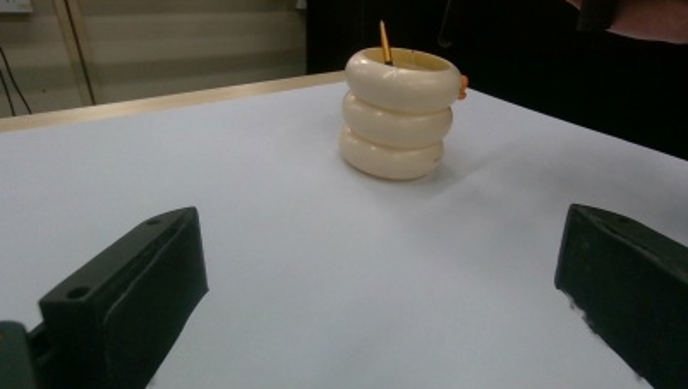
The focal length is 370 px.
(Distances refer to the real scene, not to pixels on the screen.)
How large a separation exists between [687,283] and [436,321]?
0.165 metres

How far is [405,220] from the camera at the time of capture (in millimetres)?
294

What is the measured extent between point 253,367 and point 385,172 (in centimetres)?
20.2

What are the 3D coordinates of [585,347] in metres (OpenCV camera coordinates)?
(0.138, 0.087, 0.211)

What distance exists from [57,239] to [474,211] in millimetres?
303

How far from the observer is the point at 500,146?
0.438 metres

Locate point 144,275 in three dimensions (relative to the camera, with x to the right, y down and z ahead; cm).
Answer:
(-3.6, 1.5, 6.7)

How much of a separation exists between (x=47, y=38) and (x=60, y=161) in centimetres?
119.9

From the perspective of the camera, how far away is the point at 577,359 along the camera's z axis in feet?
0.666

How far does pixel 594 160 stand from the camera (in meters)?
0.430

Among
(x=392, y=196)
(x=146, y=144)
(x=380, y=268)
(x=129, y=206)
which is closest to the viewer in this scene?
(x=380, y=268)

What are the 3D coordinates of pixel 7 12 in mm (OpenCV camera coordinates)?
(-969, -524, 1070)

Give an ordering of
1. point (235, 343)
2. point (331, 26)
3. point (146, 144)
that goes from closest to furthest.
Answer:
1. point (235, 343)
2. point (146, 144)
3. point (331, 26)

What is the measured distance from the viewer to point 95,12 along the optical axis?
48.39 inches

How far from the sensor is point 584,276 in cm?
8.2

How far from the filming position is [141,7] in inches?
51.60

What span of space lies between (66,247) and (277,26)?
169.5 cm

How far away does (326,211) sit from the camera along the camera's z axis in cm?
29.3

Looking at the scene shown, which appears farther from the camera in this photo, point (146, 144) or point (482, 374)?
point (146, 144)

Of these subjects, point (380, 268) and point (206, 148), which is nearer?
point (380, 268)

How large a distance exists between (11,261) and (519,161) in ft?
1.436

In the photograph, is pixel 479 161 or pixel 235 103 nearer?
pixel 479 161

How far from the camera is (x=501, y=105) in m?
0.570
